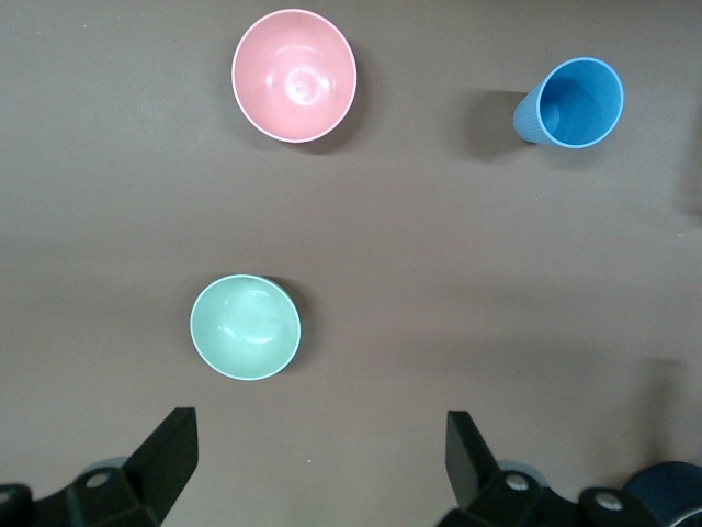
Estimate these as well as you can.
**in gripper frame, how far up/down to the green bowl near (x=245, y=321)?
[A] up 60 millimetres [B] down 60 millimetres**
B

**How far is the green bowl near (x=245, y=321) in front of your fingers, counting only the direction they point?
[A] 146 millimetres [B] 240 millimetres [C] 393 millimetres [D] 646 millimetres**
C

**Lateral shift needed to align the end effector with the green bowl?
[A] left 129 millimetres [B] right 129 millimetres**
A

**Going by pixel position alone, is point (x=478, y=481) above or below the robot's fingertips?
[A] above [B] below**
B

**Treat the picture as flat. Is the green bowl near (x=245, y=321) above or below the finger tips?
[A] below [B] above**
B

